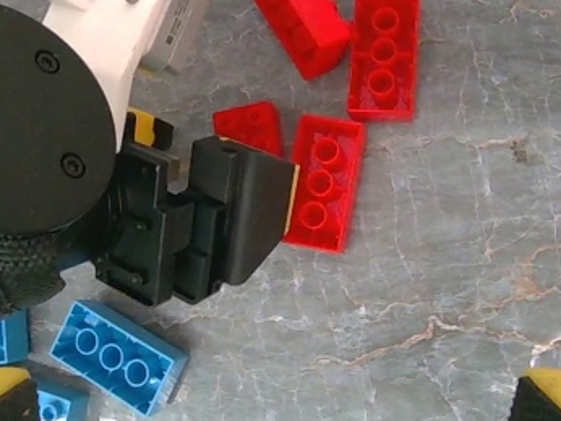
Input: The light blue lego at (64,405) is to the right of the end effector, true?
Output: No
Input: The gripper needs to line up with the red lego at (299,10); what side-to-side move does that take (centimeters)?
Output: 1.3 centimeters right to line up with the red lego at (299,10).
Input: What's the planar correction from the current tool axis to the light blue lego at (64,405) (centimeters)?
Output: To center the light blue lego at (64,405) on the tool axis, the gripper moves 10.8 centimeters left and 18.6 centimeters down.
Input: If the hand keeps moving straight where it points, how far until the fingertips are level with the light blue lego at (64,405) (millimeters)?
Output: Looks like 169 millimeters.
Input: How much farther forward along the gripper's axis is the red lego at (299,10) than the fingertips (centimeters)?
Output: 24.5 centimeters forward.
